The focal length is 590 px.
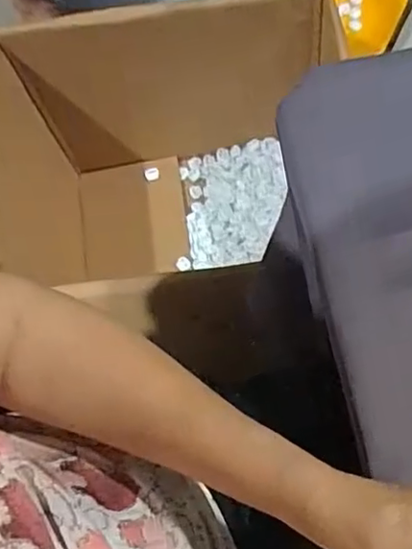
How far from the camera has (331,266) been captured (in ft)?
1.209

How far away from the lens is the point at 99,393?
1.003 ft

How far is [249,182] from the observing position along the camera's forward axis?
3.243 ft

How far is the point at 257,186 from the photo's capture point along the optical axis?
0.978m

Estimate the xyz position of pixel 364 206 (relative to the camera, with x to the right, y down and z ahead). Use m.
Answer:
(0.101, -0.040, 0.374)

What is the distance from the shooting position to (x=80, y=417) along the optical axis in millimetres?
314

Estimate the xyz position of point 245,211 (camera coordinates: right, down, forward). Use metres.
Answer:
(0.068, -0.093, 0.973)

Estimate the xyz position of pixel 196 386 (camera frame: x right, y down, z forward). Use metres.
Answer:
(-0.004, 0.061, 0.312)

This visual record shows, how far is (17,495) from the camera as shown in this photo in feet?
0.914

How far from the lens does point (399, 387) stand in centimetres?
34.5

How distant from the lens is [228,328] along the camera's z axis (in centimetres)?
62.6

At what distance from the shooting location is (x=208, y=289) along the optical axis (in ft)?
2.051
